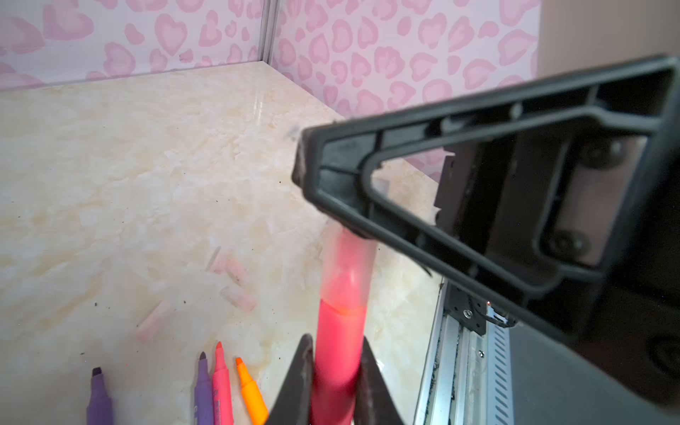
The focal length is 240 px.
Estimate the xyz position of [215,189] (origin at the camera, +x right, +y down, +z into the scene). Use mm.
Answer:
(-184, -34, 379)

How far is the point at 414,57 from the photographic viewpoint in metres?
0.605

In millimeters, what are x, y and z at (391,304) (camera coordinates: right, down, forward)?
(91, 131, 362)

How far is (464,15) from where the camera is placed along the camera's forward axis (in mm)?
524

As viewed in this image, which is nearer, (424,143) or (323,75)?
(424,143)

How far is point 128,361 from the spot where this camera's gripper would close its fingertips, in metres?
0.241

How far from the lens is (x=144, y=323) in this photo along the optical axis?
24.4 cm

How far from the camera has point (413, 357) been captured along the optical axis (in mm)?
323

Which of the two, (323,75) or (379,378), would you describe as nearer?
(379,378)

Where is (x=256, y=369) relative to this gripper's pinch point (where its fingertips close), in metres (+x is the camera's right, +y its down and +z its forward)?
(-0.079, 0.105, 0.159)

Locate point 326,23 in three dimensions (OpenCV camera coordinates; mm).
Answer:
(-13, -491, 664)

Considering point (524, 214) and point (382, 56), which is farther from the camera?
point (382, 56)

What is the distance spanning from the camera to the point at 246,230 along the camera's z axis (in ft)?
1.158

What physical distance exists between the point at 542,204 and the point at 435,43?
663mm

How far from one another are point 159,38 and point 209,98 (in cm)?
15.8

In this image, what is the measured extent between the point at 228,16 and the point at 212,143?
0.401 meters

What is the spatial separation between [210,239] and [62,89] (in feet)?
1.209

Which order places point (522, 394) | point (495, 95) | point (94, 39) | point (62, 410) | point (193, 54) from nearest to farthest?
point (495, 95), point (62, 410), point (522, 394), point (94, 39), point (193, 54)

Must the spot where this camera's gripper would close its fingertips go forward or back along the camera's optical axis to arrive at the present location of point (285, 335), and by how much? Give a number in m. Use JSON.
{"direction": "forward", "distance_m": 0.190}

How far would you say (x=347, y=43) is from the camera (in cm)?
66.3

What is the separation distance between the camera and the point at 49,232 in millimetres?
263

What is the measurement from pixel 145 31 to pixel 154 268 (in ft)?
1.621

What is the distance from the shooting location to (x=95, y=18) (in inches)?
16.51

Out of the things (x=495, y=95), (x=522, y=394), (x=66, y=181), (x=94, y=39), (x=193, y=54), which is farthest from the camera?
(x=193, y=54)

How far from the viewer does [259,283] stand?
0.311m

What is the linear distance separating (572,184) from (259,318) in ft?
0.971

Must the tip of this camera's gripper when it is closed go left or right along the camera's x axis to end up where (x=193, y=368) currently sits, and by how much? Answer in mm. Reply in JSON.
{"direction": "left", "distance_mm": 135}
